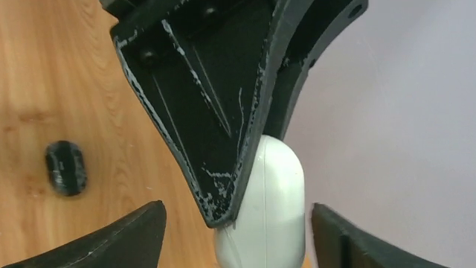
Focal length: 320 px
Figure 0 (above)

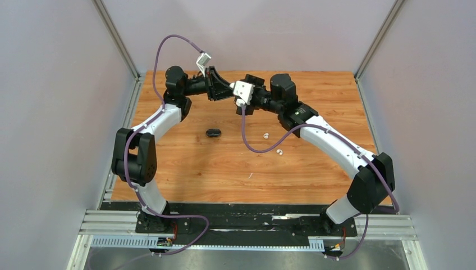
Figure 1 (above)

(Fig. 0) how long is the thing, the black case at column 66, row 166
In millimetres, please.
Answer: 65
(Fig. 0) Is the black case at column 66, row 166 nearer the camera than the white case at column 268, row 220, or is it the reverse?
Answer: white case
